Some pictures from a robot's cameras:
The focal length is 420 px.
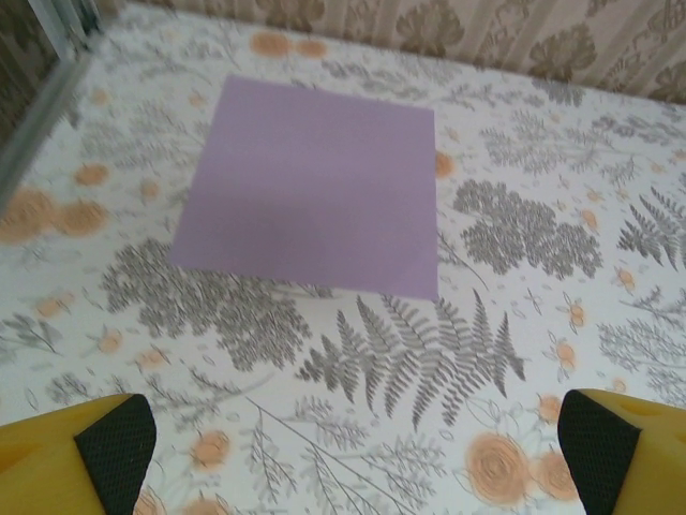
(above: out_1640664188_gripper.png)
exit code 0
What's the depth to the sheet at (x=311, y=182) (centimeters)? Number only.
34.1
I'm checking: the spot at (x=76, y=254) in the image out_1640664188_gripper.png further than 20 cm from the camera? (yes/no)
Yes.
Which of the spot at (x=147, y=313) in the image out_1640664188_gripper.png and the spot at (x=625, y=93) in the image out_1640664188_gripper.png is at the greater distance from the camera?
spot at (x=625, y=93) in the image out_1640664188_gripper.png
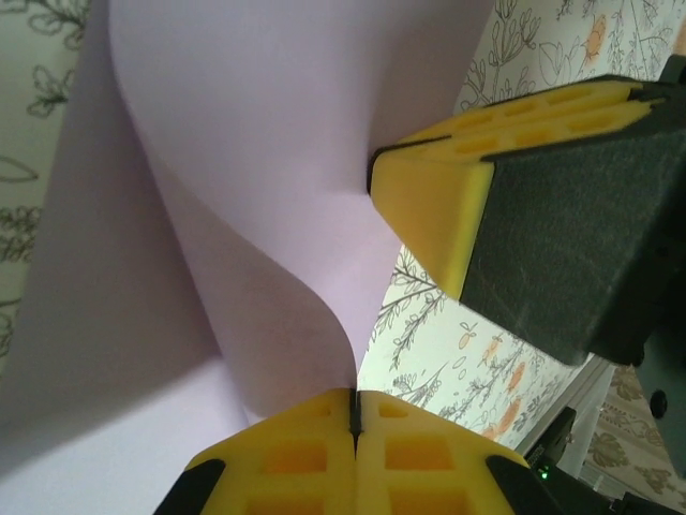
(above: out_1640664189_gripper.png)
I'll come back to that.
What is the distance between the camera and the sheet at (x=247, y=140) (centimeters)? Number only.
8.9
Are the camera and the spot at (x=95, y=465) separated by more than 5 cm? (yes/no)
Yes.
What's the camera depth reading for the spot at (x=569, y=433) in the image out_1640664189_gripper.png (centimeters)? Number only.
46.4
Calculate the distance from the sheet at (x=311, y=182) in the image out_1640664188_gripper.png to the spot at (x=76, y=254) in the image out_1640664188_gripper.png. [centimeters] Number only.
17.7
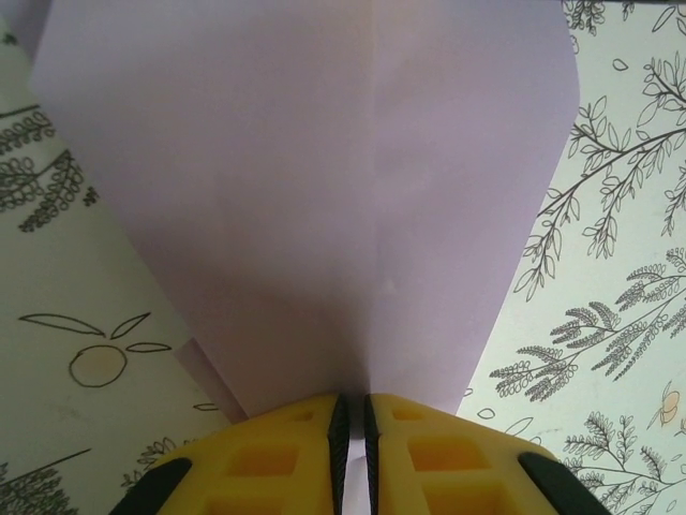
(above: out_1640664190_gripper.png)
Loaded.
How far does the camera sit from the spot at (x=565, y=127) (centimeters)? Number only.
10.1
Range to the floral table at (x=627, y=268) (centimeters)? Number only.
12.4
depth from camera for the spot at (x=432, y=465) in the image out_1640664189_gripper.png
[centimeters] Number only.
7.0
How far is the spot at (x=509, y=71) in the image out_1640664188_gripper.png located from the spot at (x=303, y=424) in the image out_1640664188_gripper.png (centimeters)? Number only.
41.1
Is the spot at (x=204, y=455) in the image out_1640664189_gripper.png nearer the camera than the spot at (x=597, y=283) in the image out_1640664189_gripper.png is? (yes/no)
Yes.
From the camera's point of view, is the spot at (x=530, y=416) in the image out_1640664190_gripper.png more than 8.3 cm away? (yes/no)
Yes.
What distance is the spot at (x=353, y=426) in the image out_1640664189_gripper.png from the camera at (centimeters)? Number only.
7.2
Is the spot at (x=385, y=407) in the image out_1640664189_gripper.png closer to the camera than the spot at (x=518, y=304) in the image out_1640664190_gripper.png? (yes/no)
Yes.
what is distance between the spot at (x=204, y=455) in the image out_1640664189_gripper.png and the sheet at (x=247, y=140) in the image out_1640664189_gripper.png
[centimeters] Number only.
6.1
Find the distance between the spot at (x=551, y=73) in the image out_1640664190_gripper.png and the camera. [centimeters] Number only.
9.5
